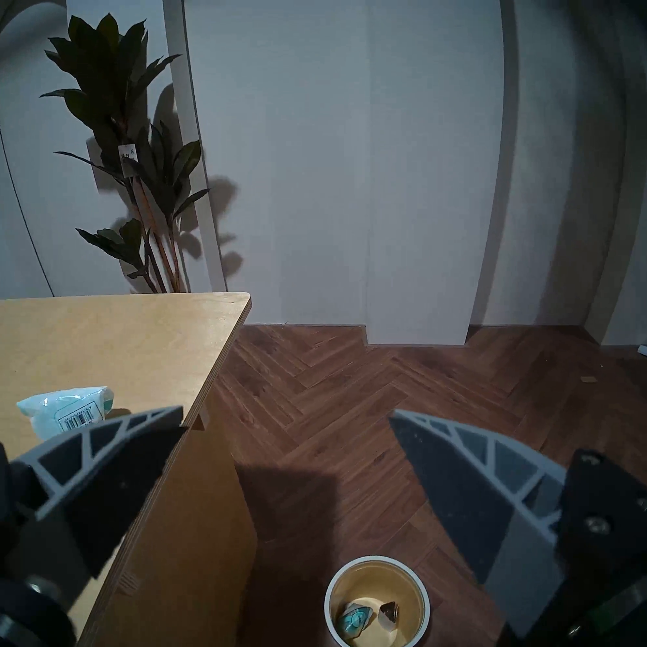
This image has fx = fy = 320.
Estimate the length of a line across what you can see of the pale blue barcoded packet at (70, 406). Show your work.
True size ≈ 7.8 cm
Edge pixels: (30, 421), (112, 391)
Size in pixels = √((112 - 30)² + (421 - 391)²) = 87 px
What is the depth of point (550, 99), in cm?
109.3
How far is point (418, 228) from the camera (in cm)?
131.2
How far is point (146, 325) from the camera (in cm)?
45.8
